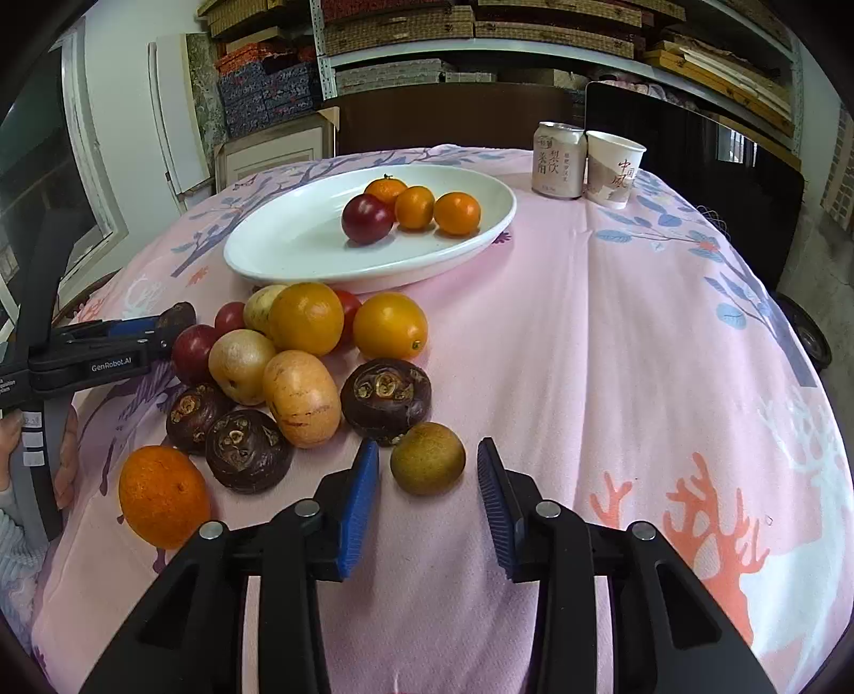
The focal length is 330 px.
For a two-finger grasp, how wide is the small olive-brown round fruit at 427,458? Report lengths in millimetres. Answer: 27 millimetres
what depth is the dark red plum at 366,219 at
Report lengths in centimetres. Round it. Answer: 23 centimetres
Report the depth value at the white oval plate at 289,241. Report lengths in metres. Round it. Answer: 0.28 metres
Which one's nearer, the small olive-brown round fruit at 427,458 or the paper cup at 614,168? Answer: The small olive-brown round fruit
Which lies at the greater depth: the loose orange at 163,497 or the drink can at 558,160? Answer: The drink can
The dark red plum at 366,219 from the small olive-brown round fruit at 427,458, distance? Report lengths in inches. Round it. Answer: 8 inches
